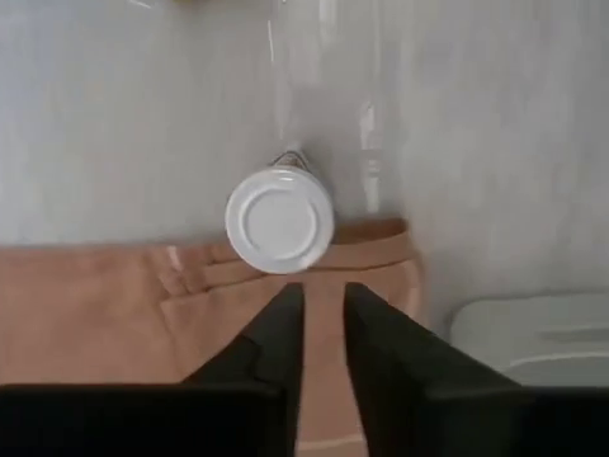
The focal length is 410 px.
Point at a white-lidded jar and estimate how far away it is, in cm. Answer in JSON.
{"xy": [281, 218], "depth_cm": 16.6}
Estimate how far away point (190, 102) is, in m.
0.26
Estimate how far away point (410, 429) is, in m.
0.06
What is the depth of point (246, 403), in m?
0.03
